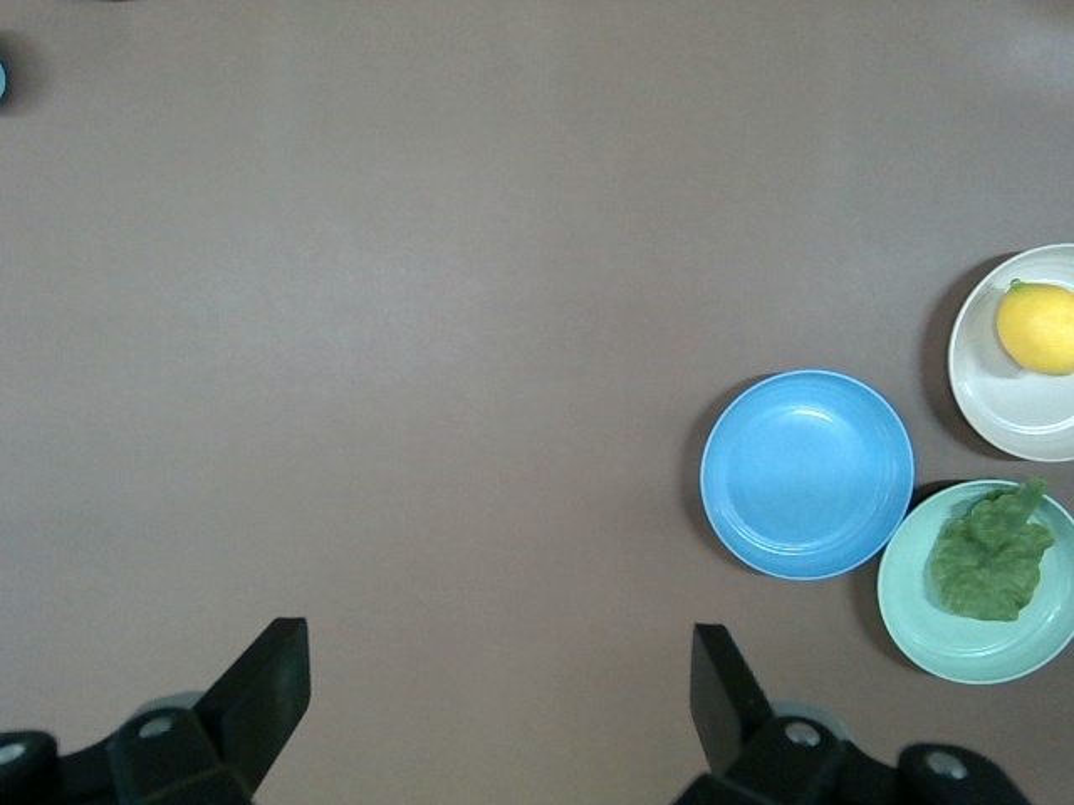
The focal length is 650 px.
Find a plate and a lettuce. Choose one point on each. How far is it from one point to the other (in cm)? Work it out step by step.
Plate: at (808, 460), depth: about 61.8 cm
Lettuce: at (985, 557), depth: about 61.4 cm
Gap across the image: about 19.4 cm
Depth gap = 61.8 - 61.4 = 0.4 cm
Straight-line distance = sqrt(gap across the image^2 + depth gap^2) = sqrt(19.4^2 + 0.4^2) = 19.4 cm
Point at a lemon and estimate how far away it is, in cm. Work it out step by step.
Location: (1034, 319)
Edges: (1035, 282), (1035, 371)
Size in pixels = 371 - 282 = 89 px
True size: about 7.7 cm
Depth = focal length * true size / size in pixels = 650 * 7.7 / 89 = 56.2 cm
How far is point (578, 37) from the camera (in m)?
0.598
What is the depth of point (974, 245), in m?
0.604
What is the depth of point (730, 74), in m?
0.597
